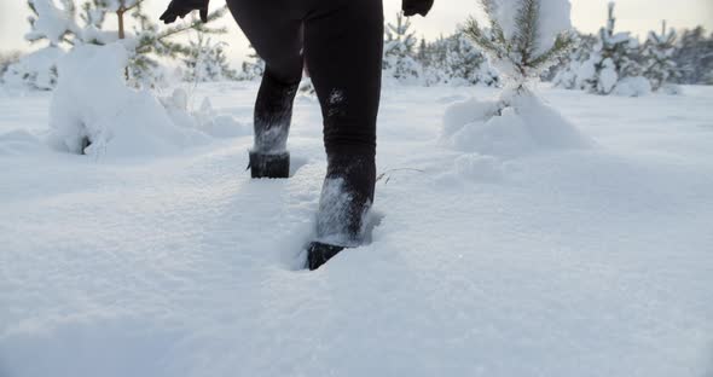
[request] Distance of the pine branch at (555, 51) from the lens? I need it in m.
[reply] About 2.29 m
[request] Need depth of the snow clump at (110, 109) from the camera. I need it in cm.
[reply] About 259 cm
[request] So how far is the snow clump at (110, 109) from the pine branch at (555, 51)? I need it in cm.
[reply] About 225 cm
